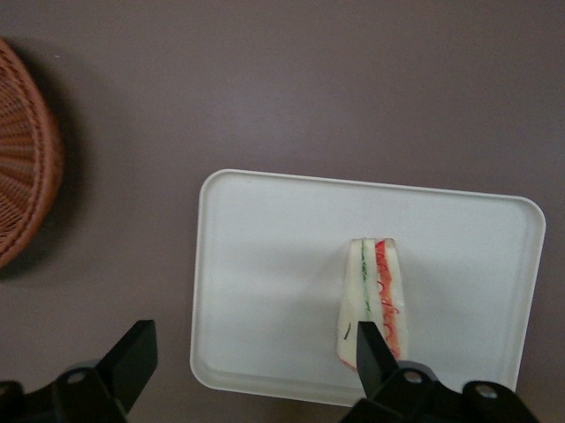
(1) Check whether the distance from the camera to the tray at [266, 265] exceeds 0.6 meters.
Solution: no
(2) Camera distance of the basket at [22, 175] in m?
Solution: 0.39 meters
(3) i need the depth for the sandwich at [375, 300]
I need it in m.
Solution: 0.34 meters
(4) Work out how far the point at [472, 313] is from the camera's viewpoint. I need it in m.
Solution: 0.39 meters
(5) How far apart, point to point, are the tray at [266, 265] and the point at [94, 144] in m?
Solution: 0.25 meters
